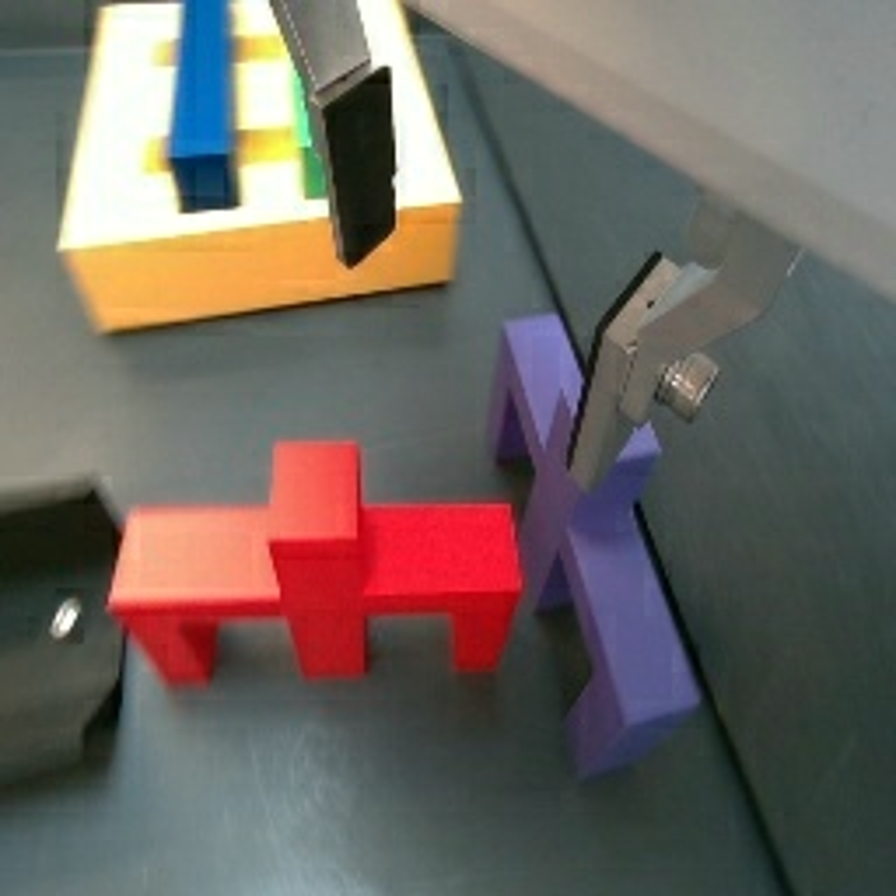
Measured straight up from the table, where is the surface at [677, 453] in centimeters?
3.0 centimetres
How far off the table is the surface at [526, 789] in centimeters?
0.0 centimetres
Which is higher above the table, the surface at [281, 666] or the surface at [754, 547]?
the surface at [754, 547]
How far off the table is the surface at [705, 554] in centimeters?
2.5 centimetres
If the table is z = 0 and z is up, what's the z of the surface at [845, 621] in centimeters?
5.5 centimetres
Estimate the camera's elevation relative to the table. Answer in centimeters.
26.2 centimetres
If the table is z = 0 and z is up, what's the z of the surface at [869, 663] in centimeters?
5.5 centimetres
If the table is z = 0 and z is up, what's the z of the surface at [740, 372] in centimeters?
6.3 centimetres
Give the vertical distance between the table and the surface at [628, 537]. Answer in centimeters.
6.8 centimetres
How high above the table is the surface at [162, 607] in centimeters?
6.4 centimetres
